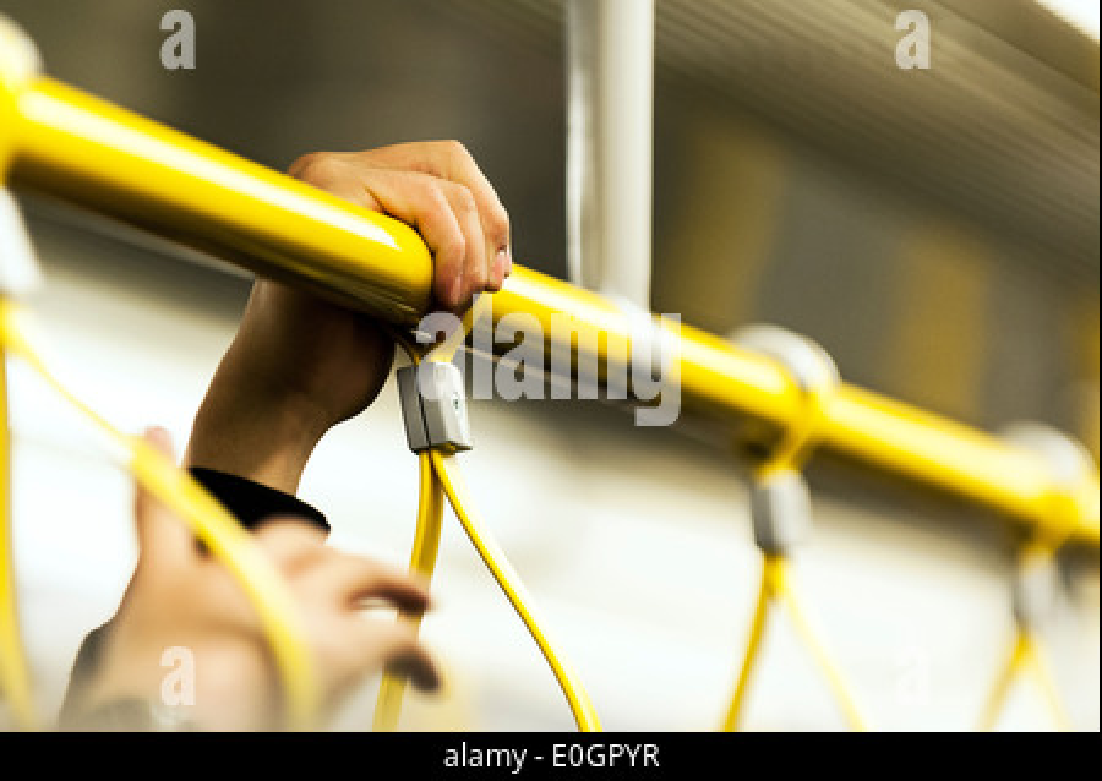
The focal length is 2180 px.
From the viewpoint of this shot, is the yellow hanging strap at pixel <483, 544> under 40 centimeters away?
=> no
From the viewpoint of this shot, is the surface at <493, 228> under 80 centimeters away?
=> no
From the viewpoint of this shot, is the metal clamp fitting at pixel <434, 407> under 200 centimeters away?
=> yes
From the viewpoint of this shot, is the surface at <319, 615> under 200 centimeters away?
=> yes
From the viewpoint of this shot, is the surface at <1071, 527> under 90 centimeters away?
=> no
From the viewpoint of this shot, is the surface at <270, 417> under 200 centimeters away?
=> yes
